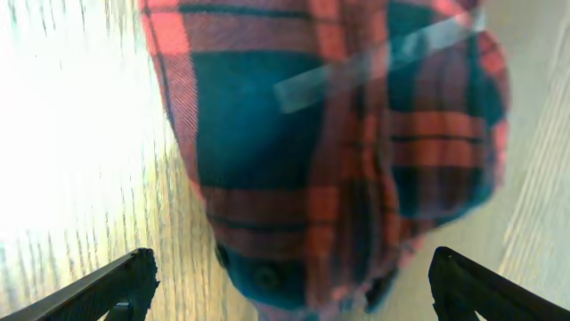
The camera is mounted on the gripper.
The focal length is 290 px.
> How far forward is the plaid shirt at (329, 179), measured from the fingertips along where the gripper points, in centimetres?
Roughly 3 centimetres
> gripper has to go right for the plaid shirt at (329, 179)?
Yes
